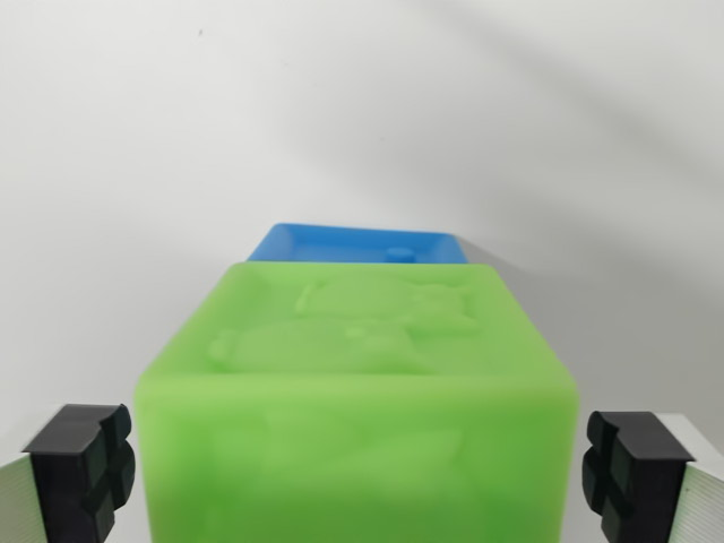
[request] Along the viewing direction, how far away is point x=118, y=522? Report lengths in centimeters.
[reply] About 19 cm
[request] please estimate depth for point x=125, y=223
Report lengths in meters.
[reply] About 0.17 m
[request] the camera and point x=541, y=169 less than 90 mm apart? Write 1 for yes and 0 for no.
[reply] 0
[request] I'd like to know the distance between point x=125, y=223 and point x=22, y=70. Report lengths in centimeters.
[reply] About 5 cm
